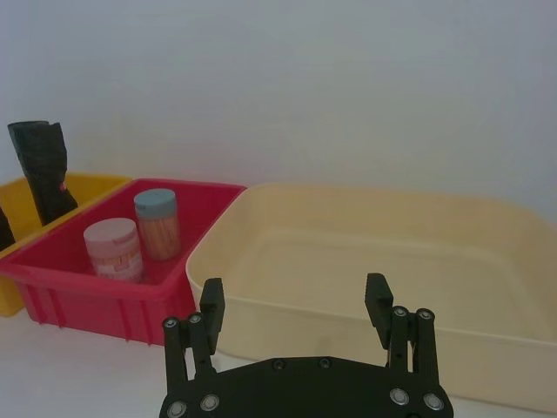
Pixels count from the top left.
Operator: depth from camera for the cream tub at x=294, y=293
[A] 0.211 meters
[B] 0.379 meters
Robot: B
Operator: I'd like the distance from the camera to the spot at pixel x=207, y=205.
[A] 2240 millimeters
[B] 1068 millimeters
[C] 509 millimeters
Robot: C
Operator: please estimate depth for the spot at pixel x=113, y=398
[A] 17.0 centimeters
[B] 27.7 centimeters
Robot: B
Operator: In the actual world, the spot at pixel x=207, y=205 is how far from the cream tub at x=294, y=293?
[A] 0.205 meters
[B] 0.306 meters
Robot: A
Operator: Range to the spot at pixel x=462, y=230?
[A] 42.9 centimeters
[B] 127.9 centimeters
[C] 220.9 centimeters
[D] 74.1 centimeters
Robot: A
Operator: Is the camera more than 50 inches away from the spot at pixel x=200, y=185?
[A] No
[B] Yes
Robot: A
